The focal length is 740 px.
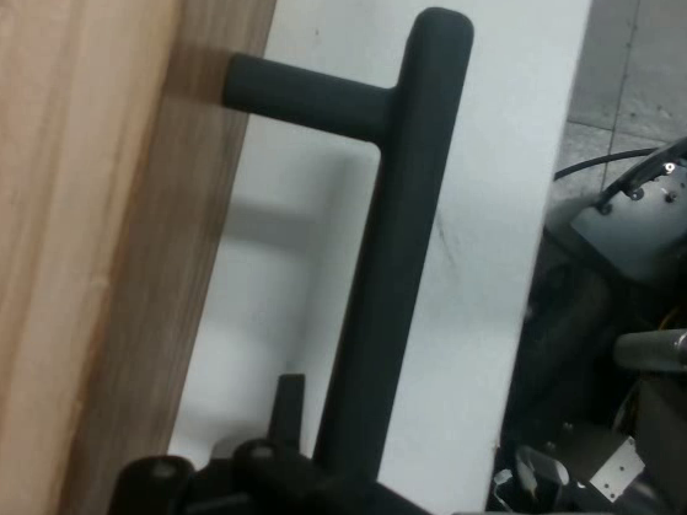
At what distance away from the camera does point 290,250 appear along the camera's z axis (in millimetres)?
250

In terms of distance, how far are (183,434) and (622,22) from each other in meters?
0.855

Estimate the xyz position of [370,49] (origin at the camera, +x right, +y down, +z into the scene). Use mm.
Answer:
(9, -71, 255)

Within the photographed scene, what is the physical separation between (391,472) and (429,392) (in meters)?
0.029

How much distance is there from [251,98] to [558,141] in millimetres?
126

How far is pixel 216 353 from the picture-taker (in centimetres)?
24.7

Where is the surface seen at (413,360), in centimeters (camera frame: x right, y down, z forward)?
(2.3, 3.5, 24.7)

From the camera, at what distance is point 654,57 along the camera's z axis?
920 millimetres

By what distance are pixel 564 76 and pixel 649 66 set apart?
74.8 centimetres

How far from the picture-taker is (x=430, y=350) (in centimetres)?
24.8

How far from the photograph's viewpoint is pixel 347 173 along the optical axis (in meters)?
0.252

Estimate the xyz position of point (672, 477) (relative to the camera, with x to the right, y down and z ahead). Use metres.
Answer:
(0.068, 0.046, 0.155)

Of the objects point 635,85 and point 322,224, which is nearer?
point 322,224

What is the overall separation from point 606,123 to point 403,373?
76.1cm

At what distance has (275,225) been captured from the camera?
0.250 m

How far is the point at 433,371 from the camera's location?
0.247m

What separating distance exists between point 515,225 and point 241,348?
101mm

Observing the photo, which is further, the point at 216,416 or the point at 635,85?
the point at 635,85

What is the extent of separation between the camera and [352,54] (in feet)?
0.835

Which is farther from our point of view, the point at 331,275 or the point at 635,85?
the point at 635,85

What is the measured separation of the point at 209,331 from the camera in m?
0.247
